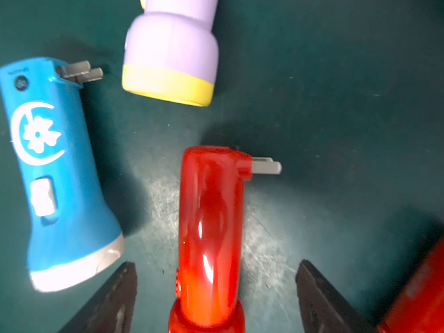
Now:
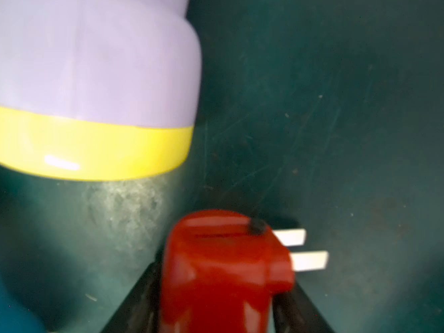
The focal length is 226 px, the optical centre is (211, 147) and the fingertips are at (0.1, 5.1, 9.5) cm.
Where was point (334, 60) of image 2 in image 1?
[298, 55]
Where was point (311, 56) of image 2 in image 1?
[284, 53]
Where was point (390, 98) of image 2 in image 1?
[336, 77]
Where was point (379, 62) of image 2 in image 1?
[328, 56]
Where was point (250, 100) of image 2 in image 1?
[248, 80]
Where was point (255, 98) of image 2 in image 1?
[251, 79]
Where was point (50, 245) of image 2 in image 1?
[126, 172]
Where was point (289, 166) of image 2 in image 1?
[274, 122]
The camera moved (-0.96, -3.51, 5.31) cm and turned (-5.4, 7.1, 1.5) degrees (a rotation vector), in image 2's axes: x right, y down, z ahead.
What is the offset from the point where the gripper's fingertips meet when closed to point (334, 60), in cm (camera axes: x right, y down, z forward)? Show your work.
Same point in image 1: (298, 55)
Lens distortion: small
Corrected for the turn = (298, 55) rotated by (5.4, -7.1, -1.5) degrees = (267, 31)
Shift in x = 267 − 334 = -67 px
Pixels from centre = 267 − 211 = 56 px
Depth = (focal length × move right − pixels from centre × move ahead) / shift = (226 × (-0.96) − 56 × 5.31) / (-67) = (-216.96 − 297.36) / (-67) = -514.32 / (-67) = 7.7 cm
Right of the camera ≈ 4.2 cm
Down from the camera ≈ -2.7 cm
Offset = (right, down, depth) − fingertips = (4.2, -2.7, 7.7) − (0.1, 5.1, 9.5) = (4.1, -7.8, -1.8) cm
If I closed now, would that point be between the fingertips? no
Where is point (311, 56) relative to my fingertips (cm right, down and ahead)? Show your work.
Same point in image 1: (284, 53)
Lens distortion: small
Corrected for the turn = (284, 53) rotated by (5.4, -7.1, -1.5) degrees = (254, 29)
Shift in x = 254 − 311 = -57 px
Pixels from centre = 254 − 211 = 43 px
Depth = (focal length × move right − pixels from centre × move ahead) / shift = (226 × (-0.96) − 43 × 5.31) / (-57) = (-216.96 − 228.33) / (-57) = -445.29 / (-57) = 7.8 cm
Right of the camera ≈ 3.5 cm
Down from the camera ≈ -2.9 cm
Offset = (right, down, depth) − fingertips = (3.5, -2.9, 7.8) − (0.1, 5.1, 9.5) = (3.4, -8.0, -1.7) cm
If I closed now, would that point be between the fingertips? no
